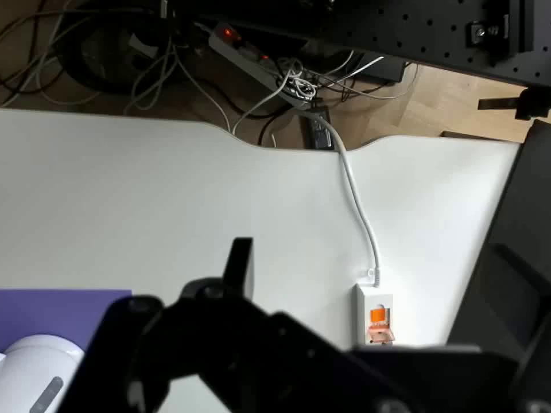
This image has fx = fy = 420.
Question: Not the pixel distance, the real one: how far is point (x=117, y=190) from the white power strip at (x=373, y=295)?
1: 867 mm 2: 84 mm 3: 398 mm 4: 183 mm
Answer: 3: 398 mm

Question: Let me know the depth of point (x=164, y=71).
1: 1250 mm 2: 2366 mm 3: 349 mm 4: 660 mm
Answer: 1: 1250 mm

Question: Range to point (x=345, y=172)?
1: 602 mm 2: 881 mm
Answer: 1: 602 mm

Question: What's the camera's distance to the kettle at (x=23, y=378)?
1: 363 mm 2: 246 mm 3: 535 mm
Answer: 3: 535 mm

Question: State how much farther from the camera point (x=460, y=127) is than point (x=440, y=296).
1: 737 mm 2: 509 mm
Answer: 1: 737 mm

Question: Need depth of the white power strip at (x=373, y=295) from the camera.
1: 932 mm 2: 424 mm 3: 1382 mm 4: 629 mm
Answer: 4: 629 mm

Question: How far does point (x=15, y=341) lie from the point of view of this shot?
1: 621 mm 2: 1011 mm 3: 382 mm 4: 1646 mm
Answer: 1: 621 mm

